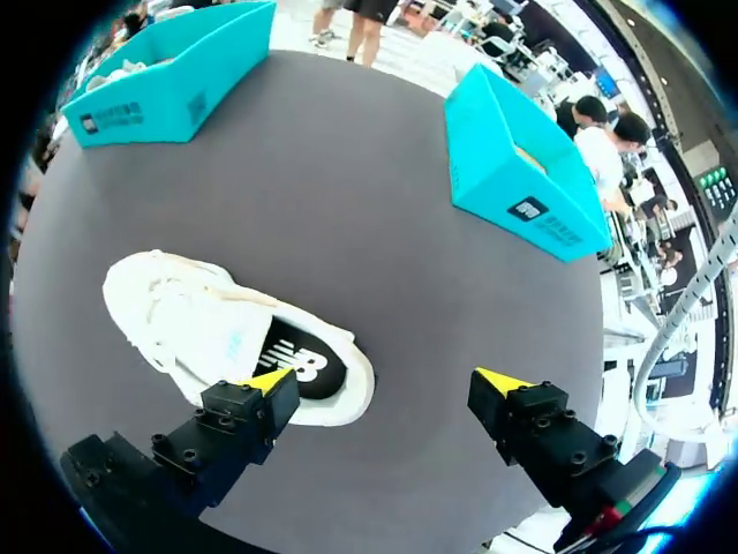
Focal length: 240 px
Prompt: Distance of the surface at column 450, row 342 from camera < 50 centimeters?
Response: Yes.

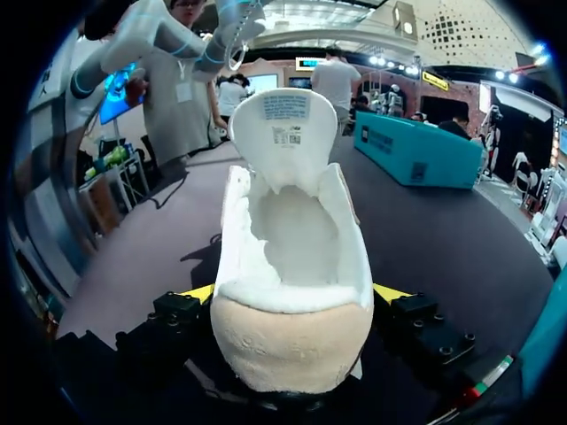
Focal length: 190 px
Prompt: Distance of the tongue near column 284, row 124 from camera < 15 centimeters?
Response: Yes.

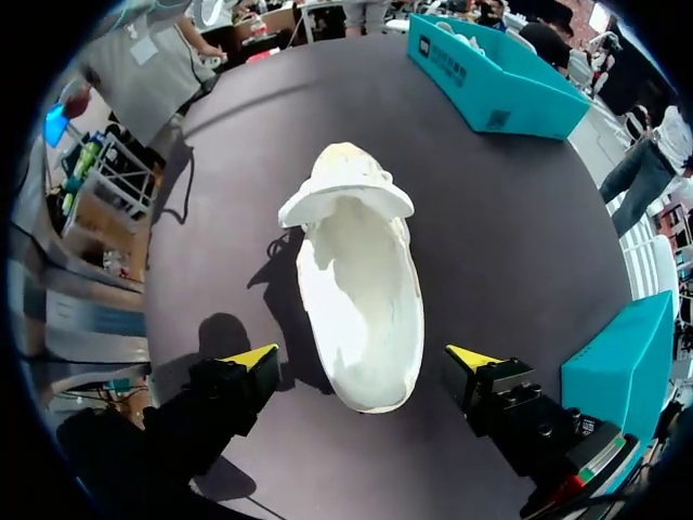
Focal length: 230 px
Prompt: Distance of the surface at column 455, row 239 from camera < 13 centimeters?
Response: No.

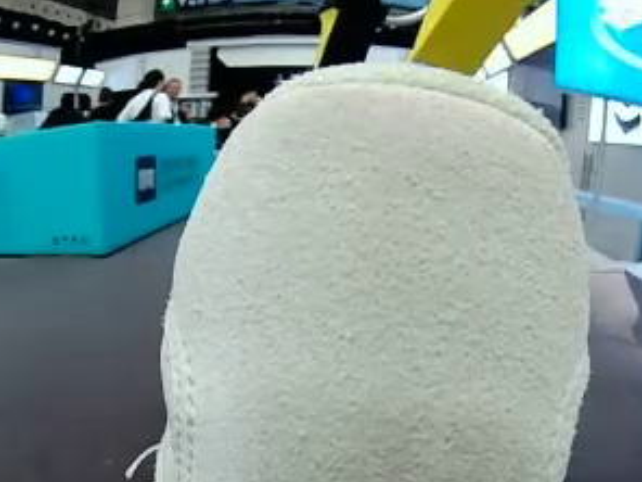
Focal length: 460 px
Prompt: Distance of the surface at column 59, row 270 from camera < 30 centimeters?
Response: No.

